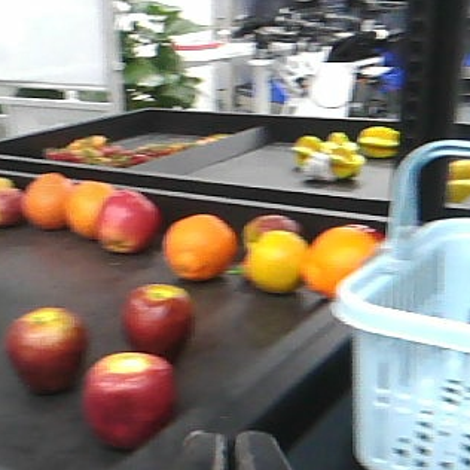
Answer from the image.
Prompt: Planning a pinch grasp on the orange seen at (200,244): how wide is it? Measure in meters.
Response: It measures about 0.103 m.

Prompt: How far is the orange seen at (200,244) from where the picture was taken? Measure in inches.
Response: Close to 39.2 in.

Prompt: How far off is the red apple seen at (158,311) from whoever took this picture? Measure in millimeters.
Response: Approximately 749 mm.

